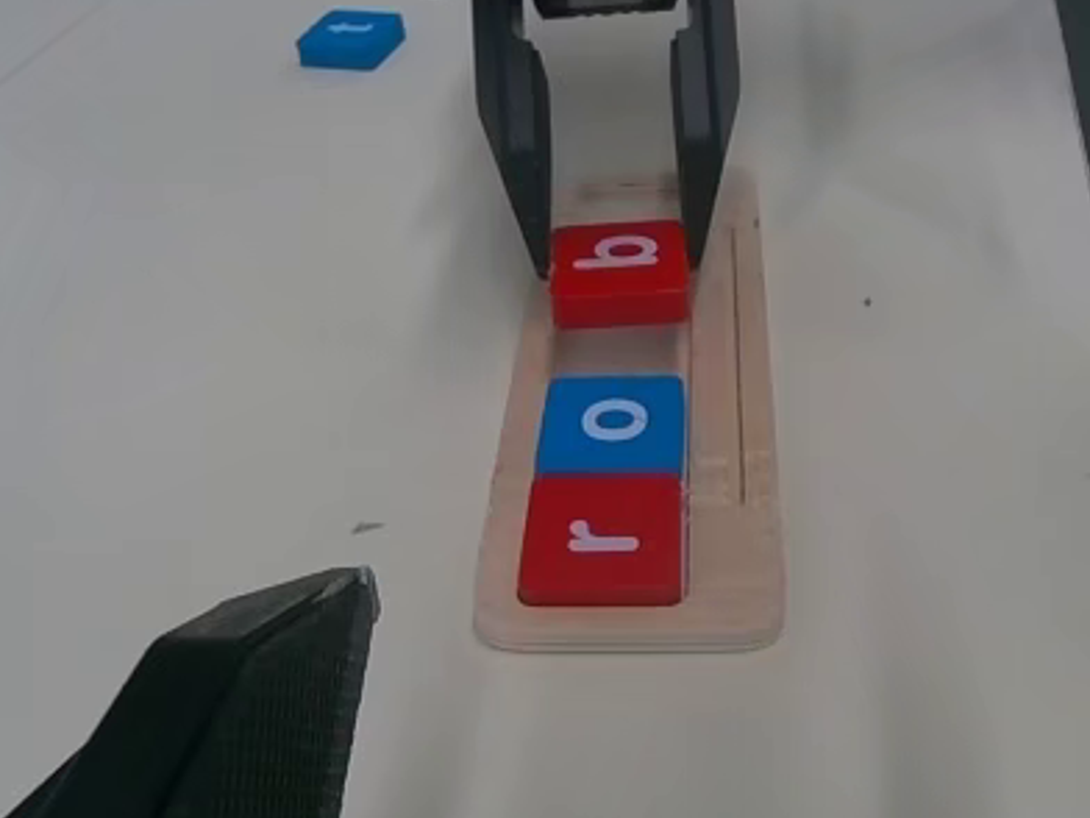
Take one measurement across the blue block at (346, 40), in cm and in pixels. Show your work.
Actual size ≈ 3.7 cm
Edges: (298, 40), (404, 40)
Size in pixels = 404 - 298 = 106 px
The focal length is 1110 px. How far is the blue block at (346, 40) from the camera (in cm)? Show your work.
Distance from the camera = focal length · actual size / size in pixels = 1110 · 3.7 / 106 = 38.7 cm
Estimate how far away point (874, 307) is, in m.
0.27
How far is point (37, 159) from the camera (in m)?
0.36
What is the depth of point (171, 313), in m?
0.29
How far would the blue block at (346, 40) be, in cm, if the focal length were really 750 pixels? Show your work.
Distance from the camera = focal length · actual size / size in pixels = 750 · 3.7 / 106 = 26.2 cm
